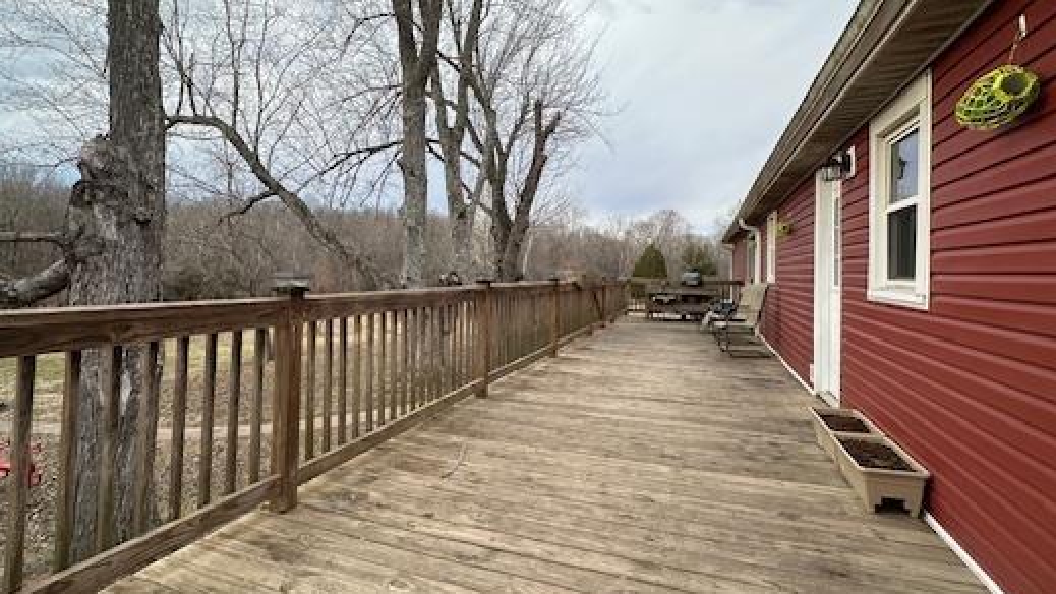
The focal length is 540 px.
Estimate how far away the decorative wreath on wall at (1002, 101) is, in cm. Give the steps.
Endpoints: (965, 128), (1030, 69)
Real size ≈ 31.5 cm
Size in the image = √((1030 − 965)² + (128 − 69)²) = 88 px
Distance from the camera = focal length × real size / size in the image = 540 × 31.5 / 88 = 193.3 cm
